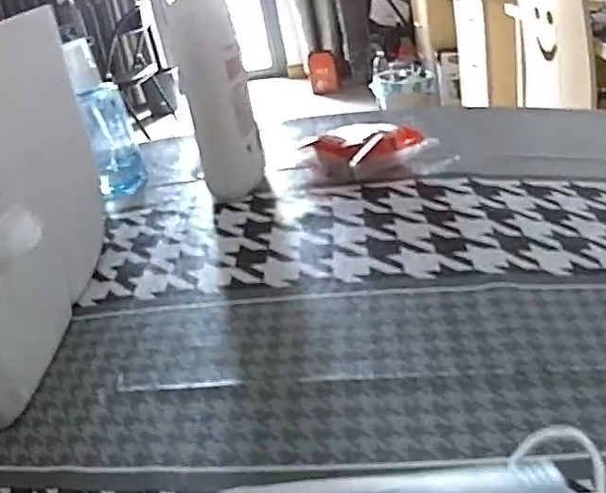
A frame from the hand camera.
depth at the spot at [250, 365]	23.9 centimetres
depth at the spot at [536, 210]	33.2 centimetres
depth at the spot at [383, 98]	251.0 centimetres
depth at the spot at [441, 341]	23.7 centimetres
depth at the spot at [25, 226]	17.1 centimetres
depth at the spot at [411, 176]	38.4 centimetres
